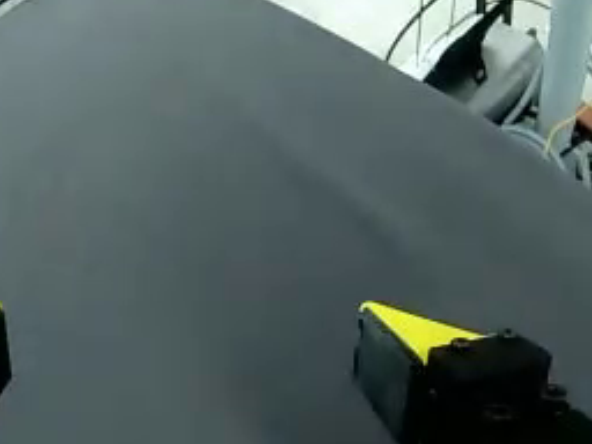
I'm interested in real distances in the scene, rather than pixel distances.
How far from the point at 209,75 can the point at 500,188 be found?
1.152ft

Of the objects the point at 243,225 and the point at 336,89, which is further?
the point at 336,89

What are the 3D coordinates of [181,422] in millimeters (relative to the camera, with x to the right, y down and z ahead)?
(-73, 146, 324)

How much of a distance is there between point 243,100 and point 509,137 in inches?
10.89

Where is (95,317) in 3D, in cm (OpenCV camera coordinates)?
(-16.4, 8.6, 38.5)

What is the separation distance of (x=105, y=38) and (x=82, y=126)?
204 mm

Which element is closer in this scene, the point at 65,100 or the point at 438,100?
the point at 438,100

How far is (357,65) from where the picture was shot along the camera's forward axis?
50.3 centimetres

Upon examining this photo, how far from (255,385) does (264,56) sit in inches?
14.65

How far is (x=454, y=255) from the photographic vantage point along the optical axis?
0.361 meters

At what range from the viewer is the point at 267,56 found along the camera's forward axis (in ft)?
1.783

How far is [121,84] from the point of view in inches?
22.70

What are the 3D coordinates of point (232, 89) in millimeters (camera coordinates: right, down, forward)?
(-69, -146, 522)

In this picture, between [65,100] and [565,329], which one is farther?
[65,100]

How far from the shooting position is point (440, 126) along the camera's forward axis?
0.433 meters

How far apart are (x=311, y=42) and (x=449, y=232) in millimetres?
293

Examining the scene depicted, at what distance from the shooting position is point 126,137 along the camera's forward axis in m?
0.514

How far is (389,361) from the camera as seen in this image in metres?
0.103

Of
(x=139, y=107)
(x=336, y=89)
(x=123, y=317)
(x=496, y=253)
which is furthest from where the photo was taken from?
(x=139, y=107)

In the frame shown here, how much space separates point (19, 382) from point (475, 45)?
1.017 m

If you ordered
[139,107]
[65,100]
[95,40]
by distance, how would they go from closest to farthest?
[139,107] < [65,100] < [95,40]

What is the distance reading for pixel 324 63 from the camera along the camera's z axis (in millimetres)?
514

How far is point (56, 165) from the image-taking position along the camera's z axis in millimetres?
511
